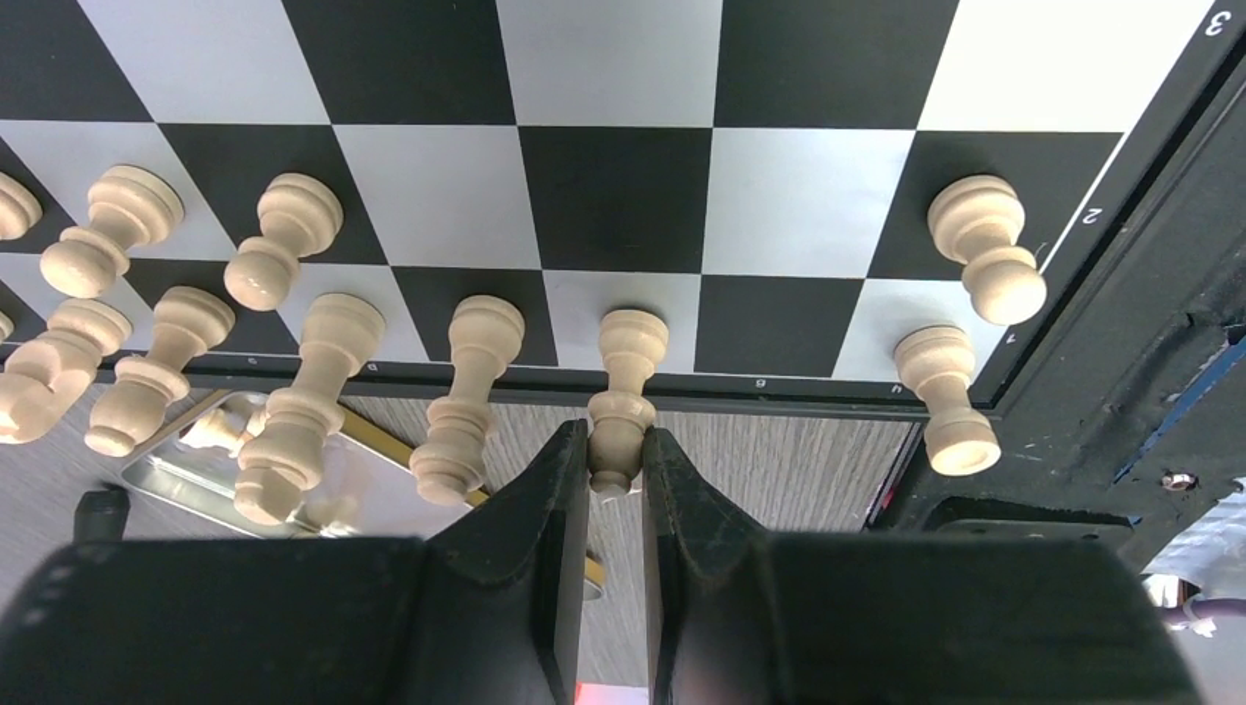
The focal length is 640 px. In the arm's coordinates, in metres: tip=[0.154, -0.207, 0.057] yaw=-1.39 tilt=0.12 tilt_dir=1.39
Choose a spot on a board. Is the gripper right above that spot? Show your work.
Board: pixel (681, 160)
Going straight down, the gripper lands at: (619, 358)
Offset right in the picture ~ 0.012 m
Offset up in the picture ~ 0.059 m
Picture right, in the arm's axes = (cos(yaw), sin(yaw)) = (cos(-1.39), sin(-1.39)) = (0.180, -0.984)
Picture up, in the arm's axes = (-sin(yaw), cos(yaw)) = (0.984, 0.180)
Move = offset right * picture right + offset up * picture up = 0.012 * (0.180, -0.984) + 0.059 * (0.984, 0.180) = (0.060, -0.001) m
Target = tip + move = (0.154, -0.207) + (0.060, -0.001) = (0.214, -0.208) m
Length of the move = sqrt(0.060**2 + (-0.001)**2) = 0.060 m
Lined up (within 0.02 m)? 0.060 >= 0.02, so no
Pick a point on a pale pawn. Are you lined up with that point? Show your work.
Pale pawn: pixel (193, 315)
Going straight down, the gripper lands at: (619, 358)
Offset right in the picture ~ -0.104 m
Offset up in the picture ~ 0.014 m
Picture right, in the arm's axes = (cos(yaw), sin(yaw)) = (cos(-1.39), sin(-1.39)) = (0.180, -0.984)
Picture up, in the arm's axes = (-sin(yaw), cos(yaw)) = (0.984, 0.180)
Move = offset right * picture right + offset up * picture up = -0.104 * (0.180, -0.984) + 0.014 * (0.984, 0.180) = (-0.005, 0.105) m
Target = tip + move = (0.154, -0.207) + (-0.005, 0.105) = (0.149, -0.102) m
Length of the move = sqrt((-0.005)**2 + 0.105**2) = 0.105 m
Lined up (within 0.02 m)? 0.105 >= 0.02, so no
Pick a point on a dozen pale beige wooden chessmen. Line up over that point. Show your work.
Dozen pale beige wooden chessmen: pixel (344, 323)
Going straight down, the gripper lands at: (619, 358)
Offset right in the picture ~ -0.064 m
Offset up in the picture ~ 0.016 m
Picture right, in the arm's axes = (cos(yaw), sin(yaw)) = (cos(-1.39), sin(-1.39)) = (0.180, -0.984)
Picture up, in the arm's axes = (-sin(yaw), cos(yaw)) = (0.984, 0.180)
Move = offset right * picture right + offset up * picture up = -0.064 * (0.180, -0.984) + 0.016 * (0.984, 0.180) = (0.004, 0.066) m
Target = tip + move = (0.154, -0.207) + (0.004, 0.066) = (0.158, -0.141) m
Length of the move = sqrt(0.004**2 + 0.066**2) = 0.066 m
Lined up already (within 0.02 m)? 0.066 >= 0.02, so no
